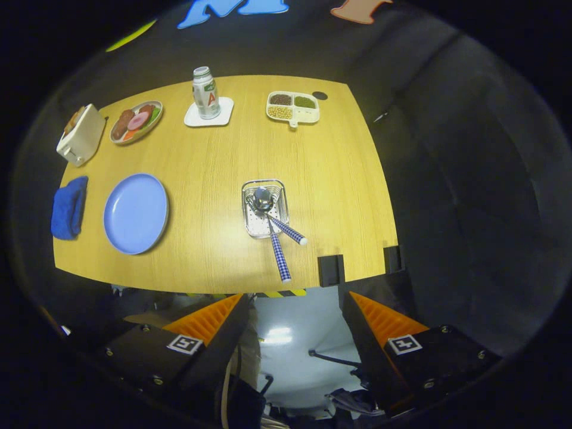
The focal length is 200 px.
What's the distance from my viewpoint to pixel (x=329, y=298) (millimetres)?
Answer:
1173 mm
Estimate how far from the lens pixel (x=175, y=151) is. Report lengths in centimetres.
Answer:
43.8 cm
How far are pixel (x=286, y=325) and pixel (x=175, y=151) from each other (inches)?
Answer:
49.5 in
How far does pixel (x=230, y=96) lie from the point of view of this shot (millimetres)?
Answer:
507 mm
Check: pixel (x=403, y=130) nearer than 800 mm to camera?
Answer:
yes
